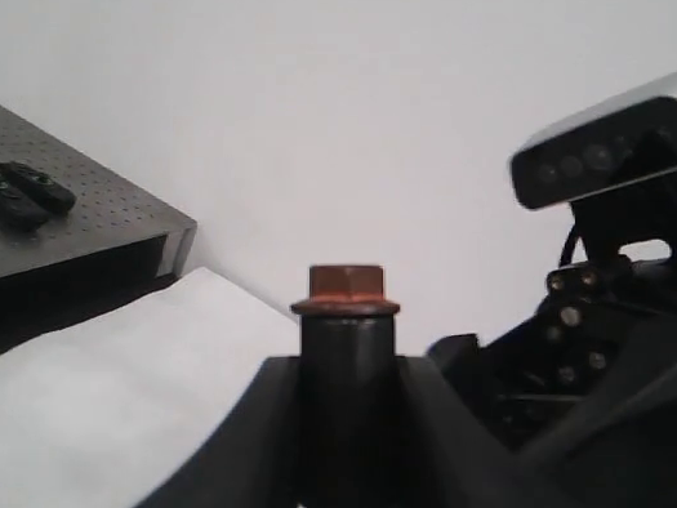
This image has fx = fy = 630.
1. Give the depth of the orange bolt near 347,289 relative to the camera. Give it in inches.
4.4 inches
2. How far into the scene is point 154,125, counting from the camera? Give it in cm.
86.5 centimetres
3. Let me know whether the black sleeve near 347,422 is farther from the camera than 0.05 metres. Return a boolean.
true
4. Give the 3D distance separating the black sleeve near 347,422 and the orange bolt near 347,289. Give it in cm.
2.2 centimetres
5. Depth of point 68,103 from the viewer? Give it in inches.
35.9 inches
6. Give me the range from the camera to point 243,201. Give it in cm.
84.1 centimetres
